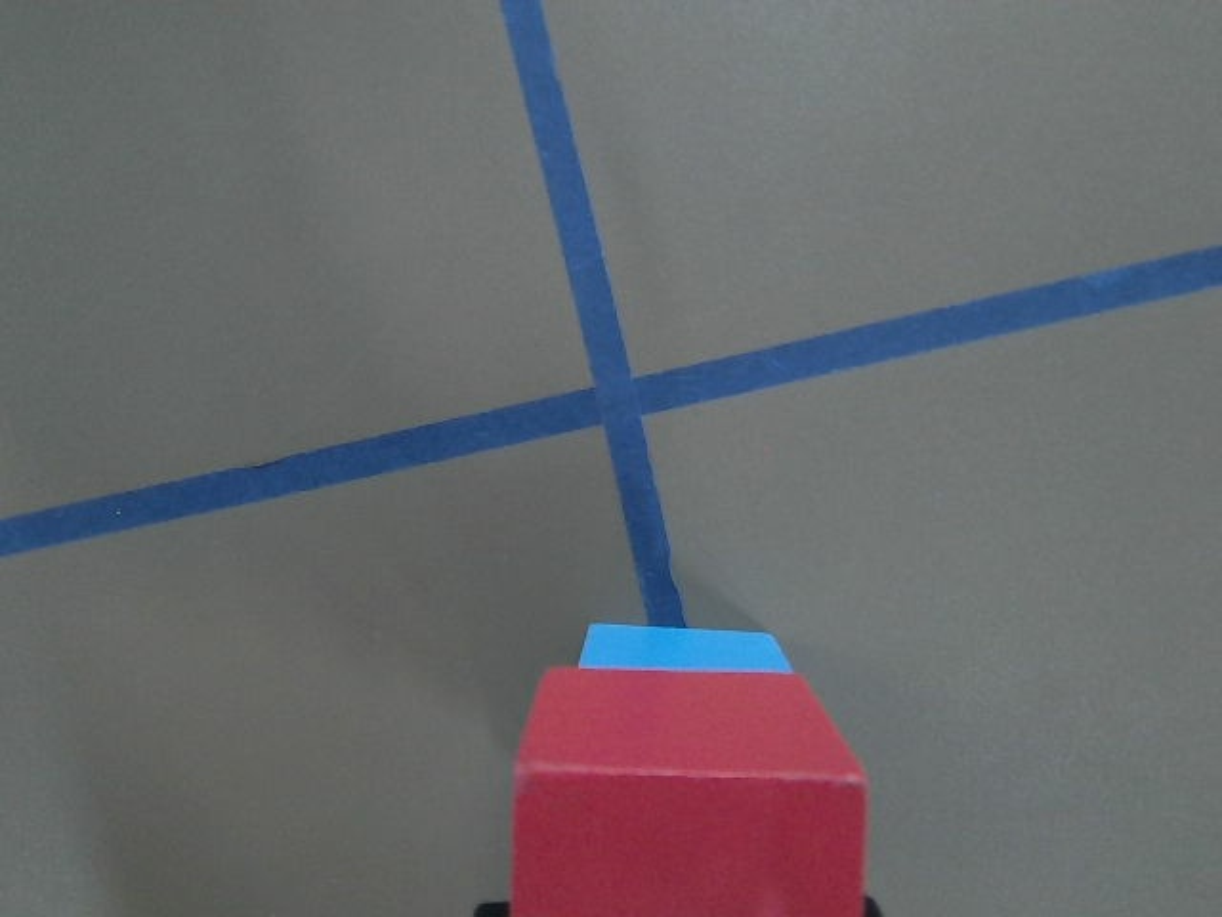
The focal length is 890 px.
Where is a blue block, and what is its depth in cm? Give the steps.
Pixel: (686, 652)
Edge pixels: (585, 645), (784, 654)
Apparent span = √((784 - 585)² + (654 - 645)²) = 199 px
Real span ≈ 4.8 cm
Depth = focal length × real span / apparent span = 890 × 4.8 / 199 = 21.5 cm
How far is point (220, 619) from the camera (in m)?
0.239
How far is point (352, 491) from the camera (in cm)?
23.5
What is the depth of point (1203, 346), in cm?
22.3
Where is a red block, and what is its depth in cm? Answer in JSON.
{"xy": [686, 805], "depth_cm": 12.6}
